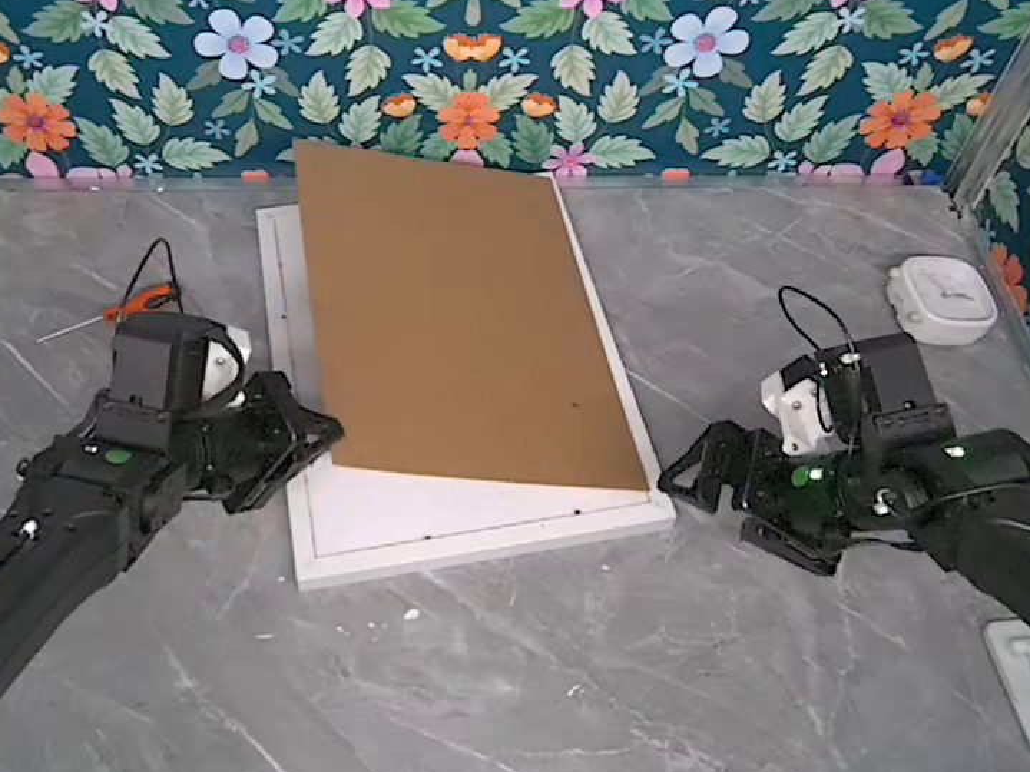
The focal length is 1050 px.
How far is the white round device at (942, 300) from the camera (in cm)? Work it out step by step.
Real size ≈ 11.7 cm
Edges: (887, 300), (997, 300)
Size in the image = 997 - 887 = 110 px
Depth = focal length * real size / size in the image = 1050 * 11.7 / 110 = 111.7 cm
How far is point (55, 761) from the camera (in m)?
0.833
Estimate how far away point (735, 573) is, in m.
0.930
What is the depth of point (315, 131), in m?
1.203
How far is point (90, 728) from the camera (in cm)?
84.7
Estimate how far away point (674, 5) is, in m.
1.085
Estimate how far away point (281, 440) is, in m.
0.754
